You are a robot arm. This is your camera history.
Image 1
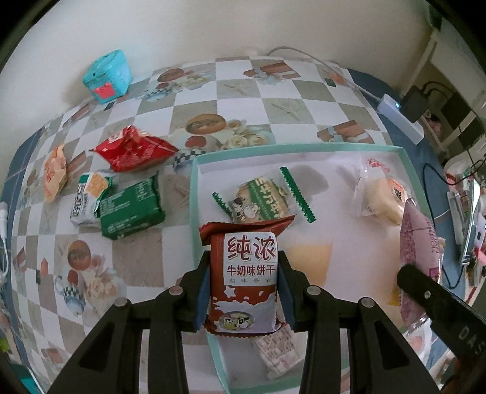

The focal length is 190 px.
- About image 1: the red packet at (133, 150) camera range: 160 mm
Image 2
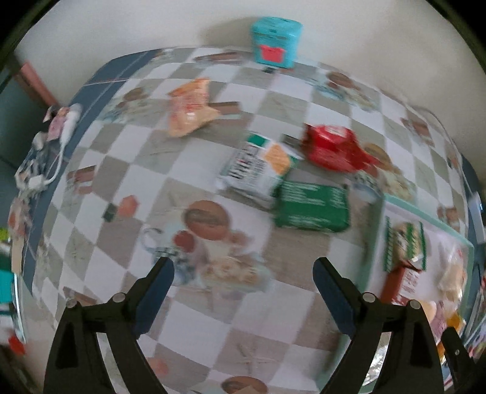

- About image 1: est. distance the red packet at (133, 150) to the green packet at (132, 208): 59 mm
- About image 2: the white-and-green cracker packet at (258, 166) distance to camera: 178 mm
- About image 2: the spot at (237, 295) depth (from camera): 170 mm
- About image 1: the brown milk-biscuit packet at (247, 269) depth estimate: 99 mm
